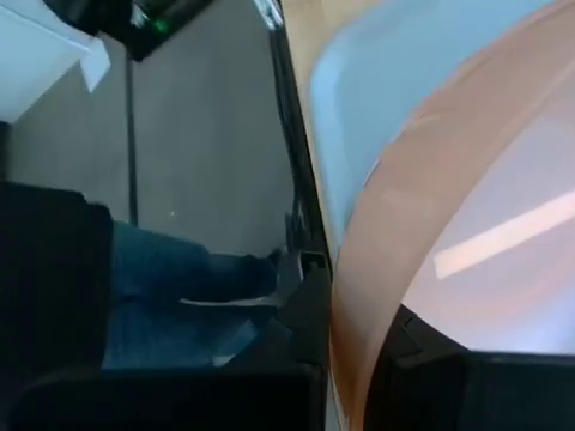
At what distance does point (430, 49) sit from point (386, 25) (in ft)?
0.17

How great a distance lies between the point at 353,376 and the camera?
0.08 metres

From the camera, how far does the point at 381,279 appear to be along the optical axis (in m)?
0.07

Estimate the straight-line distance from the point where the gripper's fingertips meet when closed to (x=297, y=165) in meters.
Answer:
0.32

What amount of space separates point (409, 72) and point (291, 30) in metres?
0.18

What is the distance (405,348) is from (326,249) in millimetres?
319

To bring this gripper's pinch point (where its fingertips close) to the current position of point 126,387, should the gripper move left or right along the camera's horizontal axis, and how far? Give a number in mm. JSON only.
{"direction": "left", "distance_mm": 27}

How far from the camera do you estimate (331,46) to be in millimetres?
403

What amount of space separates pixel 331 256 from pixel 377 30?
227mm

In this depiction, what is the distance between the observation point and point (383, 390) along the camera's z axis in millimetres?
63

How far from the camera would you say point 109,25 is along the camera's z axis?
2.043 feet

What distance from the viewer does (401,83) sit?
0.37 metres

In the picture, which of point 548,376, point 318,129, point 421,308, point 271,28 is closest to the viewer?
point 548,376

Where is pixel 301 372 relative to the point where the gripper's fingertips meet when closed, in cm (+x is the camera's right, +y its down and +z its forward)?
(-1.1, -0.5, -7.4)

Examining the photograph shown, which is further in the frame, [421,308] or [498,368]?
[421,308]

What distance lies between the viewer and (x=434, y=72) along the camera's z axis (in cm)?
35.1

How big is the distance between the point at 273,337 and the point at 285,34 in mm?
477

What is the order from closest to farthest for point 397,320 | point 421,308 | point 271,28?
point 397,320
point 421,308
point 271,28

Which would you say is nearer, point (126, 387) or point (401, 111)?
point (126, 387)

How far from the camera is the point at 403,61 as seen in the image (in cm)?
37.0

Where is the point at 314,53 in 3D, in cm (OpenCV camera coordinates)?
(3.1, -18.3, 44.0)

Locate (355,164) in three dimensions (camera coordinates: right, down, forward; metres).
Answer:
(0.067, -0.050, 0.384)

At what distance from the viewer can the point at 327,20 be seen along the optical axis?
0.44 m

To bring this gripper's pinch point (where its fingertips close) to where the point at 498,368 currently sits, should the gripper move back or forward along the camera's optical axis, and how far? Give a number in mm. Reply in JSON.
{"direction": "back", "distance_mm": 74}

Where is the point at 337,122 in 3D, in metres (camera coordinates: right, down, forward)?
(0.051, -0.095, 0.401)
